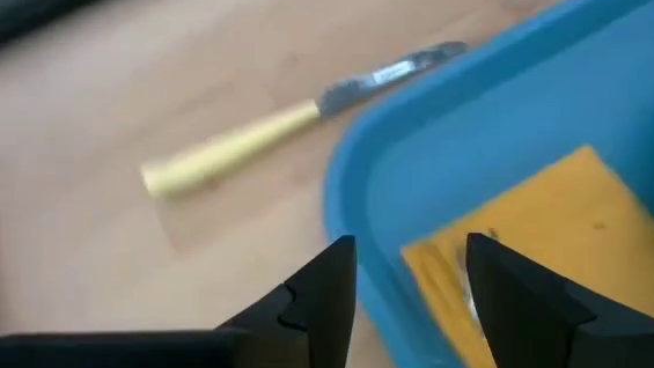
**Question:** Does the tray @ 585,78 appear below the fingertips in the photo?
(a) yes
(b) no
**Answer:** b

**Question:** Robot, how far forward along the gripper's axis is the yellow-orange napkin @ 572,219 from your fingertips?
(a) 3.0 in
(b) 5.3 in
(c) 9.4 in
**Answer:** a

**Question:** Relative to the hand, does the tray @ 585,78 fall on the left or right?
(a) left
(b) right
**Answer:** b

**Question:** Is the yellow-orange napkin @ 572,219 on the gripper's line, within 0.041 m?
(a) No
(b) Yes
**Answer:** a

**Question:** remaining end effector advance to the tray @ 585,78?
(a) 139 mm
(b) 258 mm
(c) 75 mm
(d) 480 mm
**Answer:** a

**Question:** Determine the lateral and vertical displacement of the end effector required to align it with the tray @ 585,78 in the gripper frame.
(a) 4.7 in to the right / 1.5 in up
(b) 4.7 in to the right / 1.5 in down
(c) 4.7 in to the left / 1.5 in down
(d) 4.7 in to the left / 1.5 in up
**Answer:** a

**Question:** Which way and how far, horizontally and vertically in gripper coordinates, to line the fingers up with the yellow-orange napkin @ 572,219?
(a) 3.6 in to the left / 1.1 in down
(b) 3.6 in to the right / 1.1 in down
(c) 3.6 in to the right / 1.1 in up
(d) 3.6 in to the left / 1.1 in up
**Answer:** b

